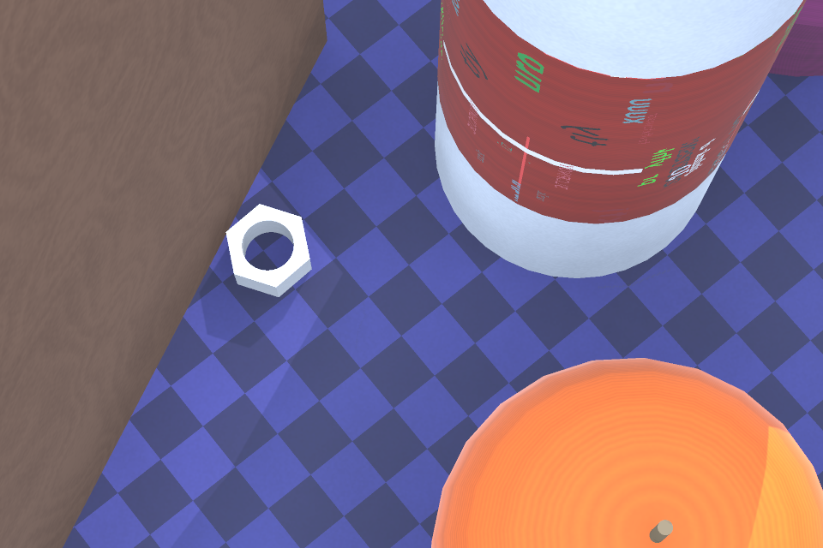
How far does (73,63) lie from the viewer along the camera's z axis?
251 mm

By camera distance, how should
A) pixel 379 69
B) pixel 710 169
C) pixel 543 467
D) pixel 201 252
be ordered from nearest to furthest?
pixel 543 467 < pixel 710 169 < pixel 201 252 < pixel 379 69

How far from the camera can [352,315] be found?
383 mm

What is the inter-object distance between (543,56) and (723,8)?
0.03 metres

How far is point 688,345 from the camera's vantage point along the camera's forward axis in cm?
38.1

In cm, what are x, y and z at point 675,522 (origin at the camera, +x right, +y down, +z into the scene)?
(4.4, 4.2, 30.3)

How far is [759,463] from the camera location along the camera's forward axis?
0.31m

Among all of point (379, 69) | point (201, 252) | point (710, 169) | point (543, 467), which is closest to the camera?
point (543, 467)

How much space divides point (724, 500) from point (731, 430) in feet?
0.05

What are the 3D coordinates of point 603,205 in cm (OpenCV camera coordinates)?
(3.5, -1.3, 33.5)

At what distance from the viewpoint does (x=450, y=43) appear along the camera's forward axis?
314mm

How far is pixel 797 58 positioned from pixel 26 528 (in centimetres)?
18.5

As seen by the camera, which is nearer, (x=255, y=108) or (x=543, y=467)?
(x=543, y=467)

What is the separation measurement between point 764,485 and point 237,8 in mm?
123

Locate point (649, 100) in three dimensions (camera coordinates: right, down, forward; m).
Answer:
(0.037, -0.027, 0.283)

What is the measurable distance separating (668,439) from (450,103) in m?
0.08

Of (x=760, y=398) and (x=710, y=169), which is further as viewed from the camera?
(x=760, y=398)

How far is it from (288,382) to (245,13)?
88 mm

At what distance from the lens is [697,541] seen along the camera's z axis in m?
0.30

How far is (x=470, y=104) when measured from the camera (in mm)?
322

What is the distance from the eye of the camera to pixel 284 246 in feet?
1.27

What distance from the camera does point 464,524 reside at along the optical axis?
1.044 ft
